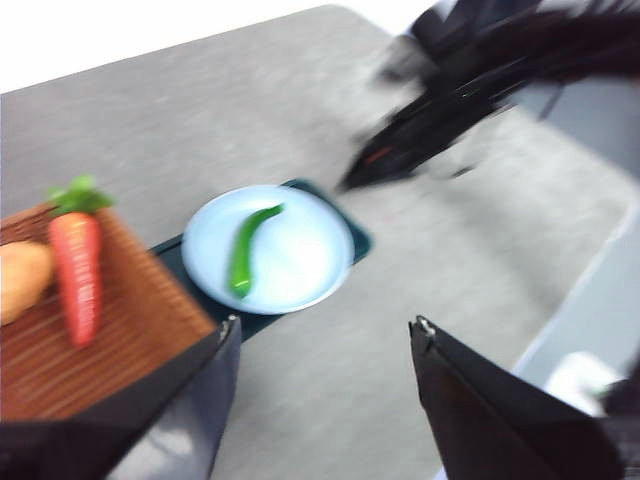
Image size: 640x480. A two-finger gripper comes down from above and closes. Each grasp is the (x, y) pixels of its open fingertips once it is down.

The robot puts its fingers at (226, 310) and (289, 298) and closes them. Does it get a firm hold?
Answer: No

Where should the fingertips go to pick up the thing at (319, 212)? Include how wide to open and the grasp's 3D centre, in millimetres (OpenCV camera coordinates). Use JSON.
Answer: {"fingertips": [[225, 240], [260, 245]], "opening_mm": 45, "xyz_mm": [-108, 4, 580]}

